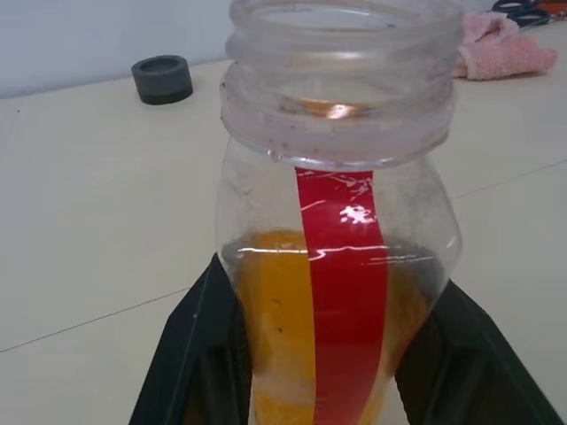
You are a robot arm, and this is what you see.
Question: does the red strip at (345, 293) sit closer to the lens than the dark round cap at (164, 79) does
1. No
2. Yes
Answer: 2

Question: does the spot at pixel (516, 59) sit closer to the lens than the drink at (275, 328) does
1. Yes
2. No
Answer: 2

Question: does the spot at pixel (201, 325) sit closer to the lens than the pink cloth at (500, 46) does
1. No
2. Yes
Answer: 2

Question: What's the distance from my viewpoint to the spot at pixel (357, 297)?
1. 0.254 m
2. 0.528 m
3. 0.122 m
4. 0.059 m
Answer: 4

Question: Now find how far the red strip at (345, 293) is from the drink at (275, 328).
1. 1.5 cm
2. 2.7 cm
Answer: 1

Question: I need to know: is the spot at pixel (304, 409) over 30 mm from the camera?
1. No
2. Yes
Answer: 2

